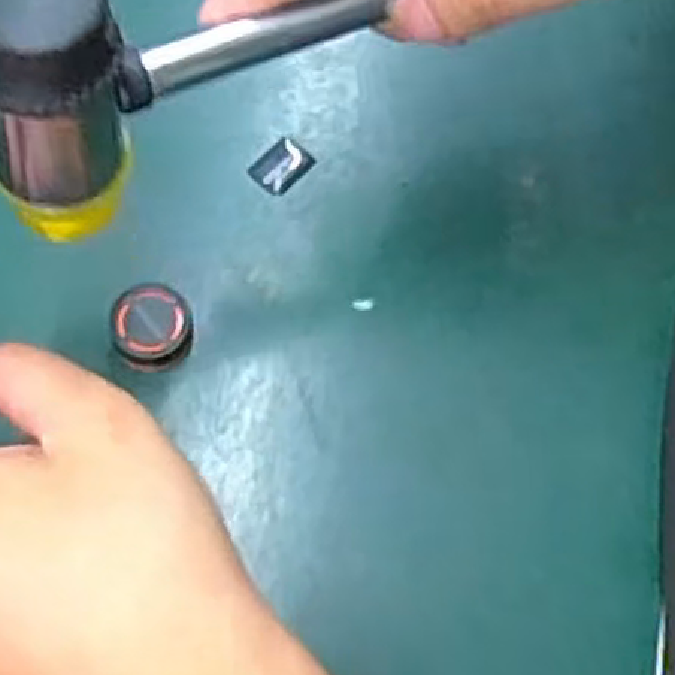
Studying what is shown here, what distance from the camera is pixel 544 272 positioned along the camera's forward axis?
395 mm

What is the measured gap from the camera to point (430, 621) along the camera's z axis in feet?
1.163

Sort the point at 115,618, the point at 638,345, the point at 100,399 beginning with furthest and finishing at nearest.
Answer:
the point at 638,345, the point at 100,399, the point at 115,618

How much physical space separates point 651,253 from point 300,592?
0.527ft

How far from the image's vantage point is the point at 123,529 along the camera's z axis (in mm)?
258

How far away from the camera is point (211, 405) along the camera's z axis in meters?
0.371

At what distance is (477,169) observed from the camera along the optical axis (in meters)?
0.404

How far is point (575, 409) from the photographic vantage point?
0.380m

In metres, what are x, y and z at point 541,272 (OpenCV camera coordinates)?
(0.068, -0.022, 0.395)

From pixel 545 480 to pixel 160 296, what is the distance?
0.440ft

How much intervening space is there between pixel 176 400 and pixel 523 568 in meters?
0.119

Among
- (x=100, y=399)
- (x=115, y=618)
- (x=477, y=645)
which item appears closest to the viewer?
(x=115, y=618)

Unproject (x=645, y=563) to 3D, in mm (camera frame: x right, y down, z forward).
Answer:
(93, 69, 362)

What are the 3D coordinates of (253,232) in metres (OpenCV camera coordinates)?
(-0.028, -0.035, 0.392)

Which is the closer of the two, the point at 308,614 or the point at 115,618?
the point at 115,618

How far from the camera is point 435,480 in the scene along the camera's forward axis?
1.219 feet

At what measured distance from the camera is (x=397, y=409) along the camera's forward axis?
378 millimetres

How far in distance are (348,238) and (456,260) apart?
0.121ft

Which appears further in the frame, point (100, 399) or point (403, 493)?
point (403, 493)

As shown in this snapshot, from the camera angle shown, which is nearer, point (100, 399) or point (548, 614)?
point (100, 399)

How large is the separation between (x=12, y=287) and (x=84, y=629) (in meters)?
0.166

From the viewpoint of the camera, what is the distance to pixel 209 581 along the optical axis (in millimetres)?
263

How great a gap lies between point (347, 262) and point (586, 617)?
13.5 centimetres
